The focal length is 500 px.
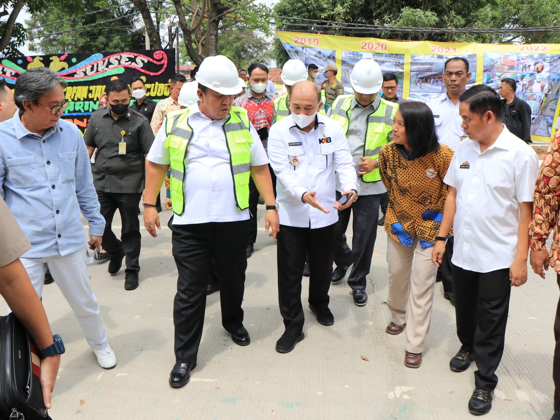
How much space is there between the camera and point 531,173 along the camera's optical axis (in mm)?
2754

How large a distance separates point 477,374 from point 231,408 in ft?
4.87

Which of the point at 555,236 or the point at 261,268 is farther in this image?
the point at 261,268

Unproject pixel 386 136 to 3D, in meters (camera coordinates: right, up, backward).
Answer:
(0.94, 0.65, -4.47)

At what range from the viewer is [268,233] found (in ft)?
21.8

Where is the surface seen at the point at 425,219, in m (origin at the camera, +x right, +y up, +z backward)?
(1.01, -0.07, -3.49)

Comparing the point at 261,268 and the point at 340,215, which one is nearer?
the point at 340,215

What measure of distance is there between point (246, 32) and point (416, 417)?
1682 inches

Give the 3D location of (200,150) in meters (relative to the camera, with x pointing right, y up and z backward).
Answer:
(-0.52, 0.38, -3.26)

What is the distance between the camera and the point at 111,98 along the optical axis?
482 centimetres

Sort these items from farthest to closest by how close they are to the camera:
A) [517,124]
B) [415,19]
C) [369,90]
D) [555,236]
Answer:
[415,19] → [517,124] → [369,90] → [555,236]

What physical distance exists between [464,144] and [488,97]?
1.09 feet

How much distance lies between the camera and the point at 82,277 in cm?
321

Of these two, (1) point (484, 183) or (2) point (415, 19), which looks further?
(2) point (415, 19)

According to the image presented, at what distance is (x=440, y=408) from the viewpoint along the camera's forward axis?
2969 mm

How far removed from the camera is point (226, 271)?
11.5ft

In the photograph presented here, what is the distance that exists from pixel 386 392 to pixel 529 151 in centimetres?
165

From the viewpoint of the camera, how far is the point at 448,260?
179 inches

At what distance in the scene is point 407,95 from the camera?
533 inches

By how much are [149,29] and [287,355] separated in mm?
11858

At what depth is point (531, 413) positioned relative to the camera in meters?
2.91

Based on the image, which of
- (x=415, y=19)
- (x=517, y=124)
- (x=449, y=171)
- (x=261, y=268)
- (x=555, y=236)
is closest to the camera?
(x=555, y=236)

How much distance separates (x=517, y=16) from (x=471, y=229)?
23.8 meters
